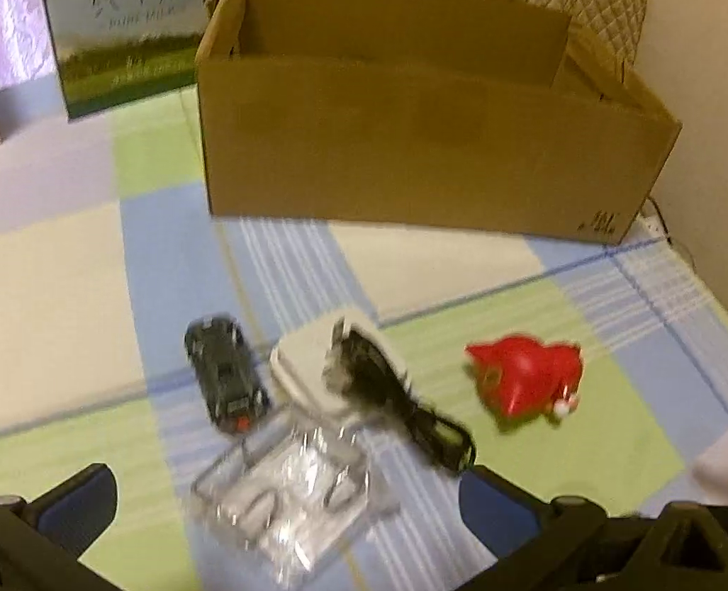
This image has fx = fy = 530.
Question: How far off is the spot at pixel <660, 421> from whoever took this picture?
Answer: approx. 12.1 inches

Question: How far off is the spot at pixel <635, 244> from whoever took this picture?
Answer: approx. 16.8 inches

Question: How far off is the spot at pixel <20, 30> from whoever took this picture?
Answer: approx. 39.7 inches

Question: How far off is the spot at pixel <509, 133> from whoever took this picture?
Answer: approx. 12.7 inches

Question: How far off is the spot at pixel <583, 108> from whoever took this picture?
Answer: approx. 12.1 inches

Question: How far off is the spot at pixel <607, 421> from whoever took this picture?
Answer: approx. 11.9 inches

Question: How long would a straight line from the spot at pixel <20, 30> to the spot at pixel <660, 421> be?
Answer: approx. 57.9 inches

